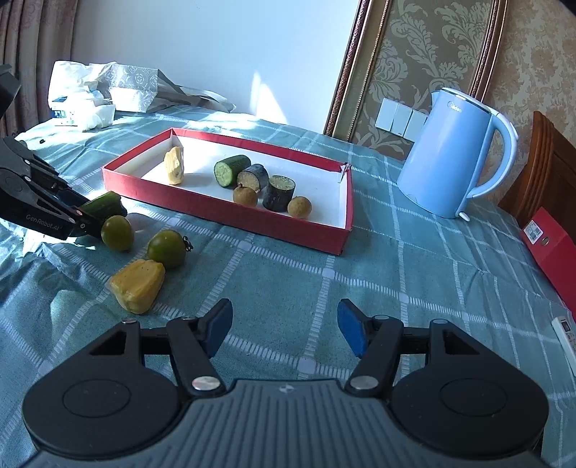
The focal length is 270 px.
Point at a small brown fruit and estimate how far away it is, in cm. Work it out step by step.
Position in the image: (243, 195)
Endpoints: (233, 191), (257, 200)
Apparent span = √((257 − 233)² + (200 − 191)²) = 26 px
Physical span ≈ 3.0 cm
Depth = focal length × physical span ÷ apparent span = 270 × 3.0 ÷ 26 = 31.2 cm
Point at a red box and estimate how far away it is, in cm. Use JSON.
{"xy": [201, 197], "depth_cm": 27.4}
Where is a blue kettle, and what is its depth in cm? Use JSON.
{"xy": [439, 176], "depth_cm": 42.1}
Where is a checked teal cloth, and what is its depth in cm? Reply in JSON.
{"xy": [417, 267], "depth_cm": 31.0}
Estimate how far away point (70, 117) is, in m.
0.452
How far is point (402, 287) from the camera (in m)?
0.276
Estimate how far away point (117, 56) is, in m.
0.747
